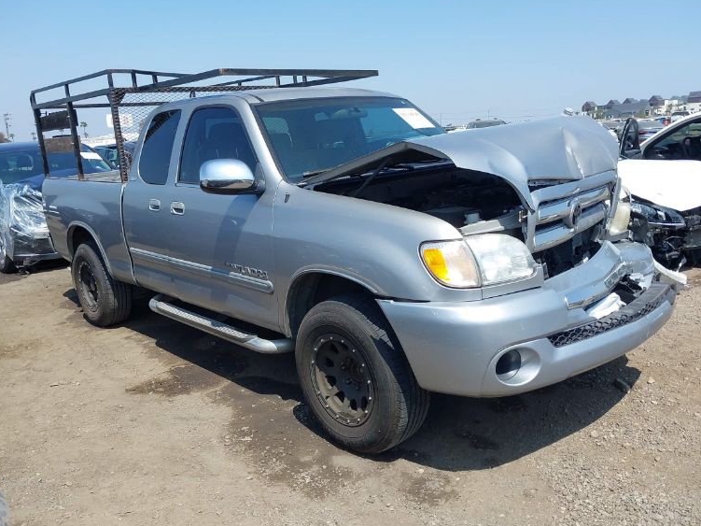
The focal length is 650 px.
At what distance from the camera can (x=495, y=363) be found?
2.92 meters

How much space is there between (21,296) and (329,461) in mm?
5791

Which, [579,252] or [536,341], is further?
[579,252]

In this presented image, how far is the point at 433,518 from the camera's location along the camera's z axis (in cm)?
296

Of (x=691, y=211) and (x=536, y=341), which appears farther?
(x=691, y=211)

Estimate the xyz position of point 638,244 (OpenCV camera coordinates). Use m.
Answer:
(1.87, -0.12, 4.19)

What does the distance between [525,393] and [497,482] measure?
952mm

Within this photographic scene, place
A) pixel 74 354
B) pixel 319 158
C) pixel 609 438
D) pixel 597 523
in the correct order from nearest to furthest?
pixel 597 523 → pixel 609 438 → pixel 319 158 → pixel 74 354

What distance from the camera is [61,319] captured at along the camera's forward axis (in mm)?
6697

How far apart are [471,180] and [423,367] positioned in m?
1.50

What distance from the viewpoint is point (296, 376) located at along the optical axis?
187 inches

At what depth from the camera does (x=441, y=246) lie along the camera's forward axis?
2999 mm

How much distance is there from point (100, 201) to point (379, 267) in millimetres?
3356

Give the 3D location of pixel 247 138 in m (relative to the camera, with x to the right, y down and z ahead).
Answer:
(-0.65, -0.78, 4.09)

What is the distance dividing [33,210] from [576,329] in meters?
7.76

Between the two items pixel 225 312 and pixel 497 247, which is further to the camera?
pixel 225 312

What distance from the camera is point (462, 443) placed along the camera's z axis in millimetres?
3595

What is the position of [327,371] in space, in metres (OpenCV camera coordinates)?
(-0.13, 0.60, 3.60)

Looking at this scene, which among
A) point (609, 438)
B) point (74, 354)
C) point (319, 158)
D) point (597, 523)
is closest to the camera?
point (597, 523)

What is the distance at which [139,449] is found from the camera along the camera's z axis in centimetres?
382

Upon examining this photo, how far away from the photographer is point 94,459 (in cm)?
376

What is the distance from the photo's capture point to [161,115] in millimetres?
5016

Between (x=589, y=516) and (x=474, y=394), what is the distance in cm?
72
